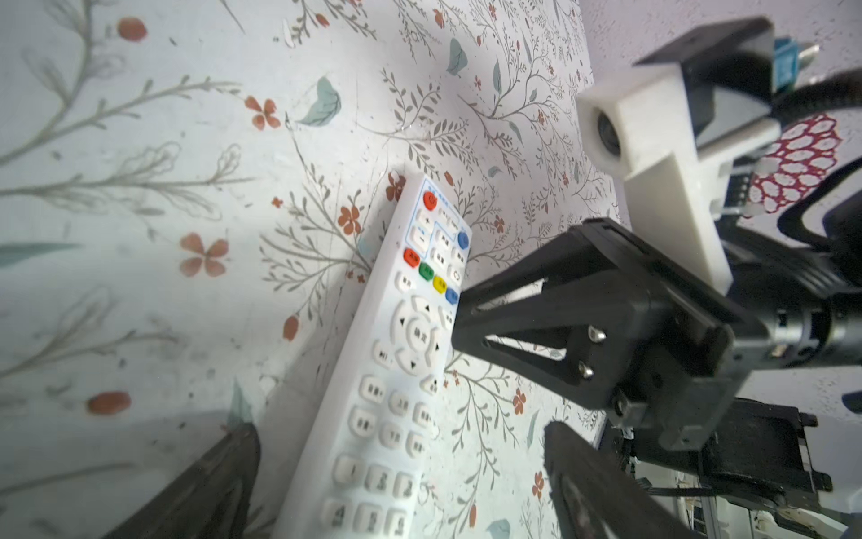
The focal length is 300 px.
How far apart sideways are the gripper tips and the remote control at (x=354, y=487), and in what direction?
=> 1.5 centimetres left
